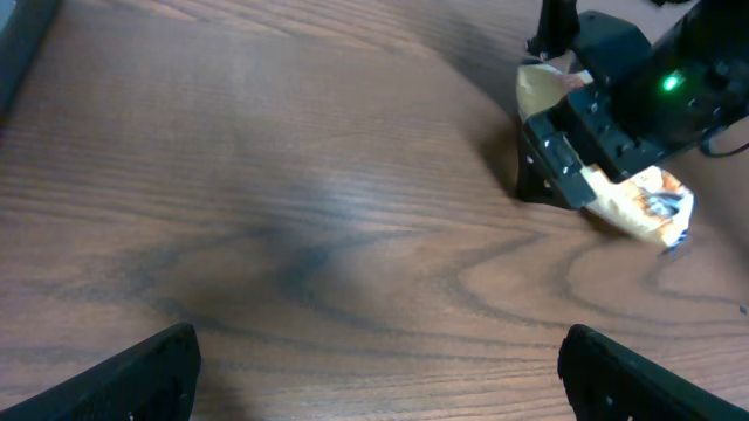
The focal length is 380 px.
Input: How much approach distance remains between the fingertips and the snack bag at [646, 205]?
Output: About 0.196 meters.
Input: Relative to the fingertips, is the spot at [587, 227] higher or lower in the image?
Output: Higher.
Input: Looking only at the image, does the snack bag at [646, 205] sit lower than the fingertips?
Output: No.
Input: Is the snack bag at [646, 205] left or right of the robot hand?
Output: Right.
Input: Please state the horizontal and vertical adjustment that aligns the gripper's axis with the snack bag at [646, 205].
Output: 0.211 meters to the right, then 0.053 meters down.
